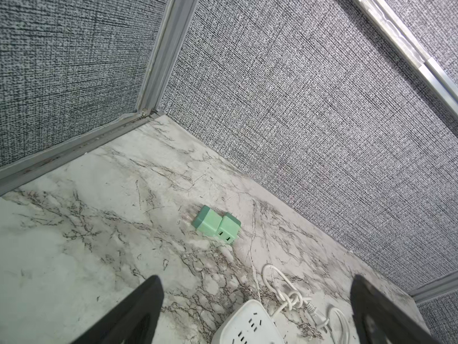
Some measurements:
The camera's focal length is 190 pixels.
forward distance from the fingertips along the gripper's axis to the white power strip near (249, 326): 8.9 cm.
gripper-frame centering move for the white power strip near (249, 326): 0.5 cm to the left, 21.3 cm down.
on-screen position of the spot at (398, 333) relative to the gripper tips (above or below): Below.
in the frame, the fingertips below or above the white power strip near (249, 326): Above.
